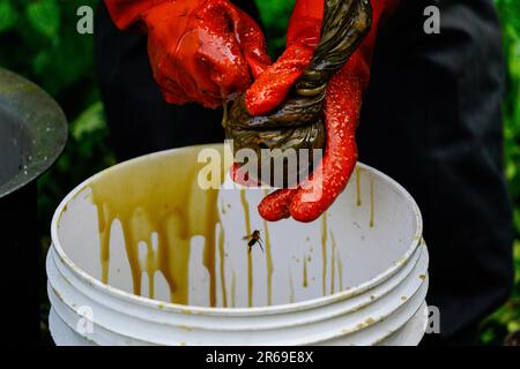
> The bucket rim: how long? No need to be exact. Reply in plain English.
close to 10 inches
